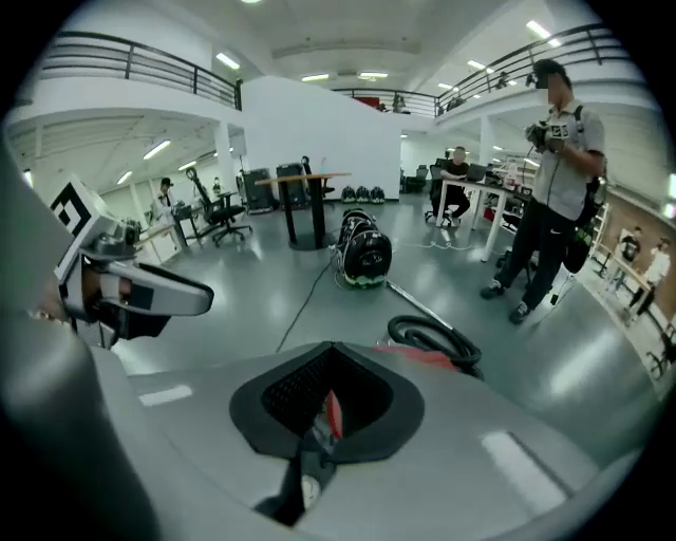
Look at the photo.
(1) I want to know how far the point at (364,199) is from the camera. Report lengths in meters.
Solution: The point at (364,199) sits about 3.501 m away.
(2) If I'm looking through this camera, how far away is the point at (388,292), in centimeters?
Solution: The point at (388,292) sits about 101.2 cm away.
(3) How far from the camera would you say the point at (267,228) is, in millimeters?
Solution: 2340 mm from the camera.
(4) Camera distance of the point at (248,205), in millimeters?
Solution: Roughly 3296 mm from the viewpoint.
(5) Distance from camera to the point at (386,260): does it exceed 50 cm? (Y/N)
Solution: Y
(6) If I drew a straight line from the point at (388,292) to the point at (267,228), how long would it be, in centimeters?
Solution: Roughly 207.6 cm in a straight line.
